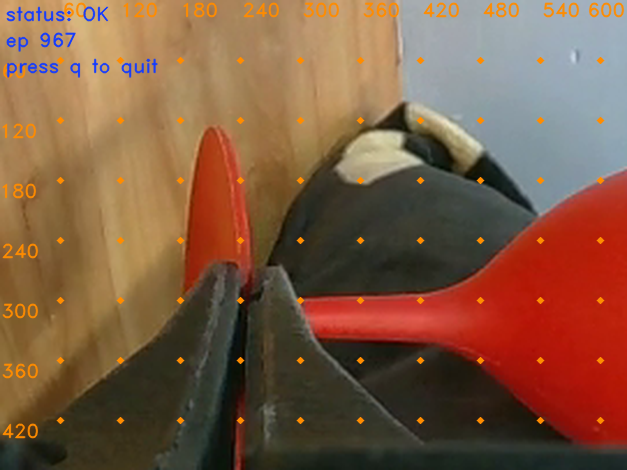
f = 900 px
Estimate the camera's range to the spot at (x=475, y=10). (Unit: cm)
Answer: 42.1 centimeters.
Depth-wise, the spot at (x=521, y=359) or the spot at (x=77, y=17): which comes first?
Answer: The spot at (x=521, y=359).
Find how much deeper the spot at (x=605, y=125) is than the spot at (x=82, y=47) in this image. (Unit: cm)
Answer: 20.3 centimeters.
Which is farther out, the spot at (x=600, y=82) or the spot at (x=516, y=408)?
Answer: The spot at (x=600, y=82).
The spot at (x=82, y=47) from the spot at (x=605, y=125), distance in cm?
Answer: 28.2 centimeters.
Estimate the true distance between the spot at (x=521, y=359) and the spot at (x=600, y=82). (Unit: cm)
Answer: 26.5 centimeters.
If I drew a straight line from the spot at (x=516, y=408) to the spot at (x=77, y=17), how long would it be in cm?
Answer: 14.8 centimeters.
